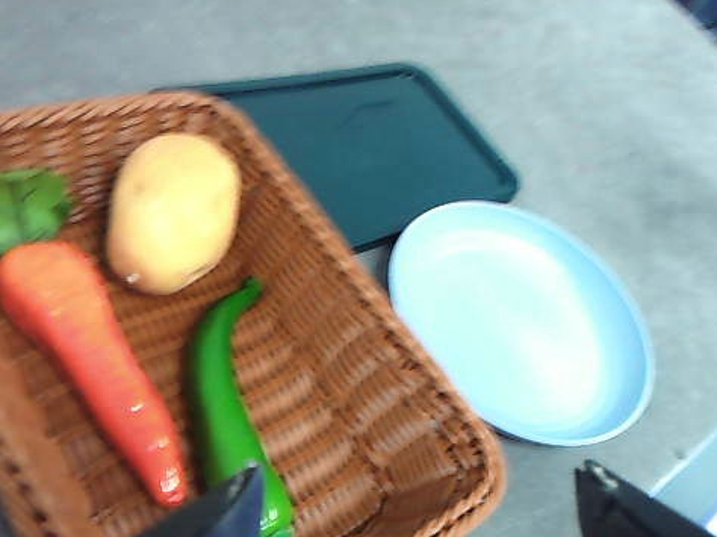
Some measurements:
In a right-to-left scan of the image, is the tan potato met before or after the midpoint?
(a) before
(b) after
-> (b)
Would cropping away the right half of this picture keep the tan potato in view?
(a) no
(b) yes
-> (b)
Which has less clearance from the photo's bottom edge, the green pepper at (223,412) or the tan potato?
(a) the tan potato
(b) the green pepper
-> (b)
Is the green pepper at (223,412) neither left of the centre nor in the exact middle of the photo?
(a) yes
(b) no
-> (b)
